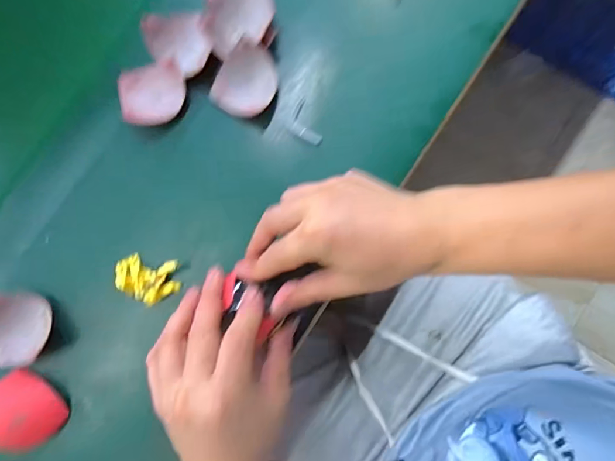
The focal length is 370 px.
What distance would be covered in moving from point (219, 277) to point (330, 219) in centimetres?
11.4

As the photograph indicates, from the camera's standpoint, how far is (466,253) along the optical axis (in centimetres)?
24.6

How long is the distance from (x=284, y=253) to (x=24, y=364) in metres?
0.25

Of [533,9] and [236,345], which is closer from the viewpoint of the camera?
[236,345]

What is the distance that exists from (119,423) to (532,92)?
1.20 meters

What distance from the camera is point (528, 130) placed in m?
1.04

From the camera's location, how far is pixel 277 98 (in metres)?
0.34

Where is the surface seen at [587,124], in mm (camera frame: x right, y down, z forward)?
(799, -301, 1005)

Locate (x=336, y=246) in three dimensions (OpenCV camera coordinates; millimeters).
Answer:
(20, 10, 246)

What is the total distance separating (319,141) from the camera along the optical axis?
34.1cm

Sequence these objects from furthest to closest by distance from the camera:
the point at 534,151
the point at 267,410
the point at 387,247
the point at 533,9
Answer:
1. the point at 534,151
2. the point at 533,9
3. the point at 267,410
4. the point at 387,247

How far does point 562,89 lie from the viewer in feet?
3.31

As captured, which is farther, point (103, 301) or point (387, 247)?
point (103, 301)

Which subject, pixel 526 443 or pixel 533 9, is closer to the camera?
pixel 526 443

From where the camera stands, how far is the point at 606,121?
38.99 inches

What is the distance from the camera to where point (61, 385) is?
0.33m

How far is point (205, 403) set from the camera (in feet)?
0.83

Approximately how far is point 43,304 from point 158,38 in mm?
252

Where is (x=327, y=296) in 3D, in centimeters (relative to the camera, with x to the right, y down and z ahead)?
(1.7, 5.1, 28.4)

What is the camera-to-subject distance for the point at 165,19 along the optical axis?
0.33 meters

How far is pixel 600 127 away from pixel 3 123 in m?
1.42

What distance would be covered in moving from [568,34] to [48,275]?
4.005 ft

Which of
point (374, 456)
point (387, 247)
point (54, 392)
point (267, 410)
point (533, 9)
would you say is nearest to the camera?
point (387, 247)
